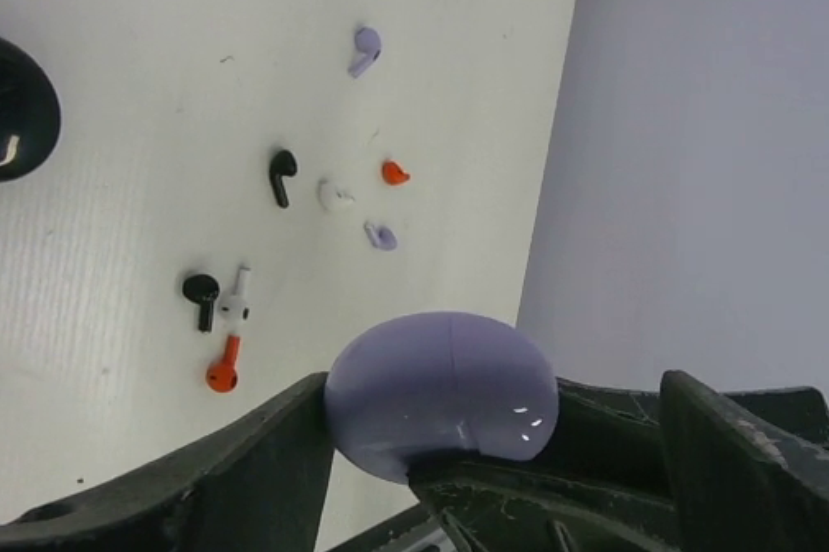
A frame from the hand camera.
Operator: To tow the lavender earbud near (366,40) farther from the black stemmed earbud near (197,288), which way should the robot drag it, right or left?
Robot: right
Operator: Cropping slivers off the image's upper edge, which object is lost sooner, the lavender earbud near (366,40) or the black stemmed earbud near (197,288)?
Robot: the lavender earbud
Operator: Is the black stemmed earbud near (197,288)'s pixel column index in the image lower than the lavender earbud near (366,40)'s?
Robot: yes
